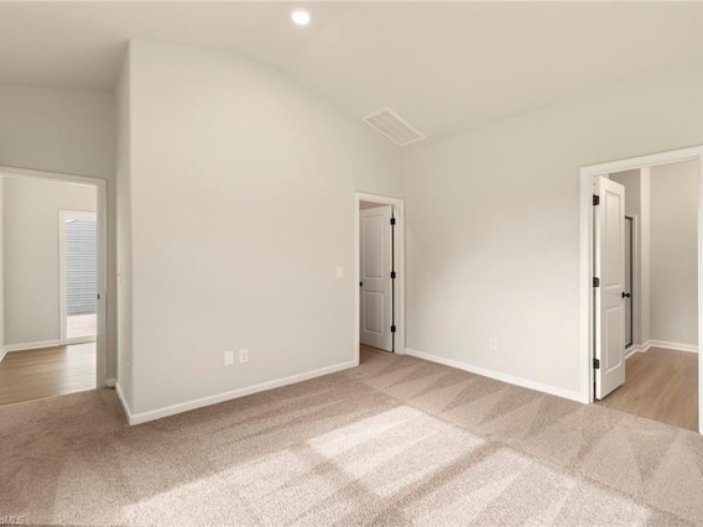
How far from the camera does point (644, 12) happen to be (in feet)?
7.63

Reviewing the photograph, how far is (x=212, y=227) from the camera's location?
3387mm

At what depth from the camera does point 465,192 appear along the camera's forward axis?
13.9ft

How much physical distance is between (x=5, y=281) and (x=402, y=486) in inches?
245

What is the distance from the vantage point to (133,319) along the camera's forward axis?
9.94ft

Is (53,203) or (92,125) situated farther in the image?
(53,203)

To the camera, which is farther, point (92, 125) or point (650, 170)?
point (650, 170)

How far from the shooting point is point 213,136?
3.38 metres

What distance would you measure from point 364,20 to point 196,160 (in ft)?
6.03

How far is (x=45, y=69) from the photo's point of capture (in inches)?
130

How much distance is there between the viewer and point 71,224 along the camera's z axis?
6261mm

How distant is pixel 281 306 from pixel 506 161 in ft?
9.34

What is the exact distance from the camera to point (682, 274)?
5008 mm

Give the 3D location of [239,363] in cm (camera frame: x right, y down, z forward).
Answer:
(-107, 96, 357)

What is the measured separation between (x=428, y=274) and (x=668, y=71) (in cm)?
295

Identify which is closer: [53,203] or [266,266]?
[266,266]

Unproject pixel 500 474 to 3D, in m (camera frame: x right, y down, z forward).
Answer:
(0.92, 1.30, 2.20)

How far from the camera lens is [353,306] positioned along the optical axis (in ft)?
14.7

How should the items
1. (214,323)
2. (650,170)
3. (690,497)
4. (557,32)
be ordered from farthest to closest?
(650,170) → (214,323) → (557,32) → (690,497)

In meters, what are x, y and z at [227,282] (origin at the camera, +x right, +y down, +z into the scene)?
(-1.16, 0.18, 3.49)

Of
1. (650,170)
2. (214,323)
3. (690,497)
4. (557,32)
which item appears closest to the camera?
(690,497)

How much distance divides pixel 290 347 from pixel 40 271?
443 cm

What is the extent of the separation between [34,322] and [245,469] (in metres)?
5.17
